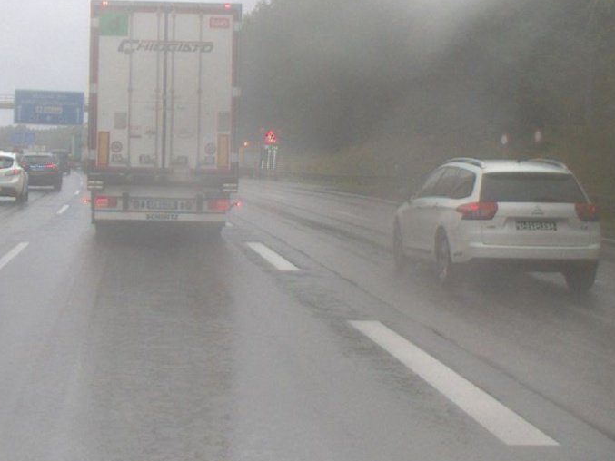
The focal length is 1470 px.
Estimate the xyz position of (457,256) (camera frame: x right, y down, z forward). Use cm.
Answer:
(167, 27, 1675)

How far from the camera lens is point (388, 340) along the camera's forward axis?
12.5 m

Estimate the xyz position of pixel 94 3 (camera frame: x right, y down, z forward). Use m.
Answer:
(-3.61, -3.67, 24.44)

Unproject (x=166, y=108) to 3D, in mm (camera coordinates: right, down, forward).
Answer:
(-2392, -1982, 24758)

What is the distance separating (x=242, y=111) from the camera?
24.9 meters

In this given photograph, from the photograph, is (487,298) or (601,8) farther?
(601,8)

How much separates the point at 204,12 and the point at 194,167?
2.51 meters

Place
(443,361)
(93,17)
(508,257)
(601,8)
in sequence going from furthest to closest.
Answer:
(601,8) → (93,17) → (508,257) → (443,361)

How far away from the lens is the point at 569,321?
53.1 ft

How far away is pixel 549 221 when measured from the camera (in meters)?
16.2

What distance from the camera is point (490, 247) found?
1619cm

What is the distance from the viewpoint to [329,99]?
24.9 metres

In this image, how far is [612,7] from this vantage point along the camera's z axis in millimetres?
47720

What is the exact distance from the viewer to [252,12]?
974 inches

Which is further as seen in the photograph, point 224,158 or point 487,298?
point 224,158

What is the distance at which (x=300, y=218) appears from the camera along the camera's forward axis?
25.0 meters

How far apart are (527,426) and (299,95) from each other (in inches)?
656

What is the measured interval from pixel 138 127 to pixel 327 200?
3424mm

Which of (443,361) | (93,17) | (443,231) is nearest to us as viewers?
(443,361)

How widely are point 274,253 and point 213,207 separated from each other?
2.56 meters

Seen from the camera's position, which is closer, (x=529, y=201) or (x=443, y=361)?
(x=443, y=361)

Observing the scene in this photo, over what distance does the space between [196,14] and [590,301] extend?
1074 centimetres

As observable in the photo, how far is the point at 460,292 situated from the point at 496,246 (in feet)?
2.10
